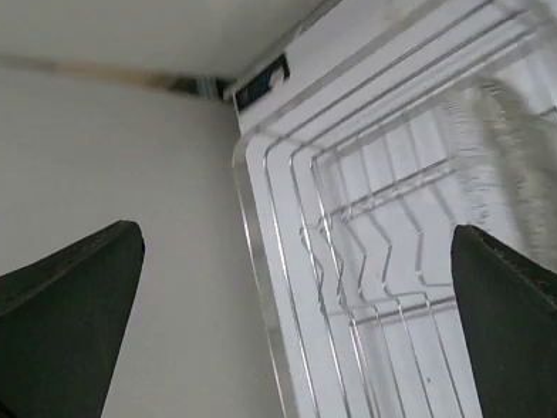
- How far from the camera would you say the dish rack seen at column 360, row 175 is?
A: 1090 mm
B: 2126 mm
C: 559 mm
- C
- For the dish rack, what's the left/right correction for the gripper?
A: right 50 mm
B: left 50 mm
- A
